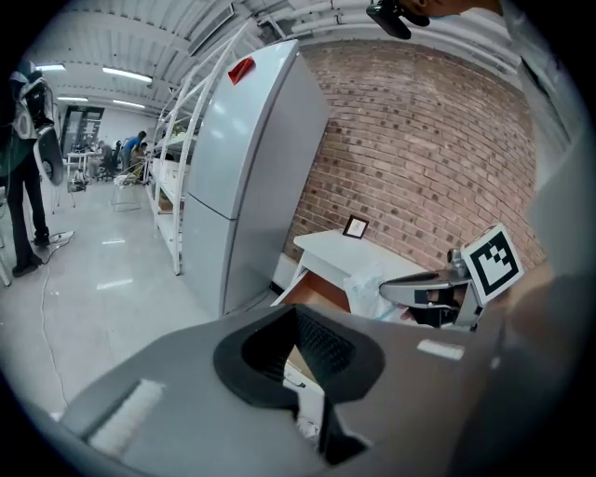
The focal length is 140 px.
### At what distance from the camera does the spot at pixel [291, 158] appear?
The distance from the camera to the spot at pixel [291, 158] is 68.3 cm.

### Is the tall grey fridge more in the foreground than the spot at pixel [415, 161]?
Yes

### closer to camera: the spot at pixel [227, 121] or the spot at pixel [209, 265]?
Between the spot at pixel [227, 121] and the spot at pixel [209, 265], the one closer to the camera is the spot at pixel [227, 121].

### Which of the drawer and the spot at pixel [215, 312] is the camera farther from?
Between the drawer and the spot at pixel [215, 312], the one lying at greater depth is the spot at pixel [215, 312].

